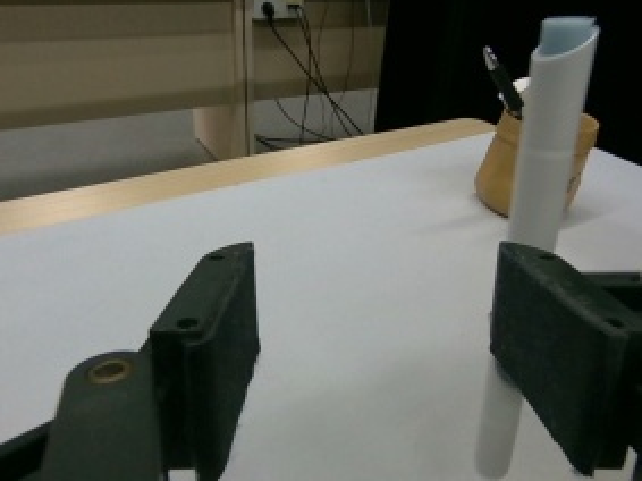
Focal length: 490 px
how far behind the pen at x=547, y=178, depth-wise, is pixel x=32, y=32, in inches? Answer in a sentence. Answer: It's 47.7 inches farther away.
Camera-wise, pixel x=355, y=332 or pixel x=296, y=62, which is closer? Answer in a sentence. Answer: That would be pixel x=355, y=332.
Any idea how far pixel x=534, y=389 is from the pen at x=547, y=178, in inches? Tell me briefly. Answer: approx 2.2 inches
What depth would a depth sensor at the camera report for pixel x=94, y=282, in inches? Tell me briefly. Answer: Somewhere near 12.4 inches.
